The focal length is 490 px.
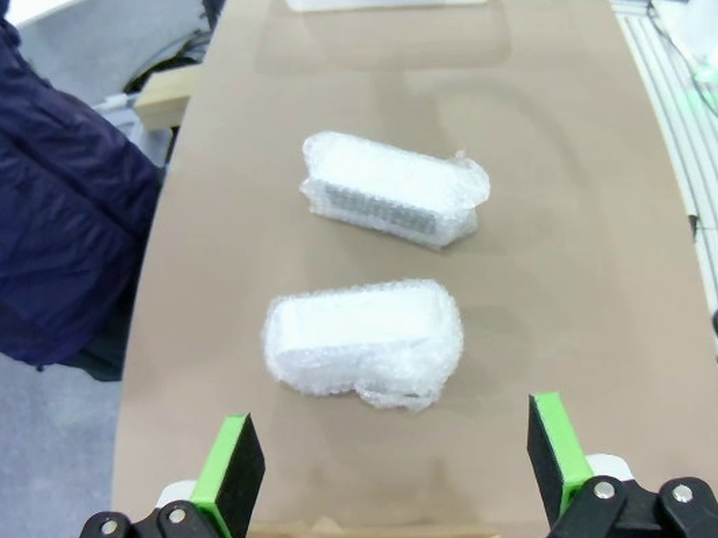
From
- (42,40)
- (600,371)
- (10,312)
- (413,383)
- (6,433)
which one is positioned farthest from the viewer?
(42,40)

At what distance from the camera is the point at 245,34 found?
653 mm

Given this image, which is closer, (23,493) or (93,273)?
(93,273)

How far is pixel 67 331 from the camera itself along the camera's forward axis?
2.070 ft

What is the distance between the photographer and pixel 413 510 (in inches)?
15.17

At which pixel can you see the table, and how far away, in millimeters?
(560, 214), 476 millimeters

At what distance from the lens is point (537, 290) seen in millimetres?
448

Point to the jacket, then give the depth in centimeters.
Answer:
(29, 187), 49.0 centimeters

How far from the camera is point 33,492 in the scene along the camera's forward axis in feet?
4.513

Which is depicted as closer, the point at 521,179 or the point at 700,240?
the point at 521,179

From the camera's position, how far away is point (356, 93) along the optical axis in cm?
57.6

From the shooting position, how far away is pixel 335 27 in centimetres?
63.2

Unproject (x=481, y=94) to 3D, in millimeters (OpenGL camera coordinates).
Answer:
(144, 208, -552)

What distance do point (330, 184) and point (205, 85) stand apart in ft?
1.022

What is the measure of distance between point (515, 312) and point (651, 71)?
0.598 m

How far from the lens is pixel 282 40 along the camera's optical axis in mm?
636

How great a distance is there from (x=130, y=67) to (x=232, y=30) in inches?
69.15

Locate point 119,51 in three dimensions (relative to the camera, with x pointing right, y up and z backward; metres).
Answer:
(-1.210, 1.088, -2.115)

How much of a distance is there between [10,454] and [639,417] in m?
1.978
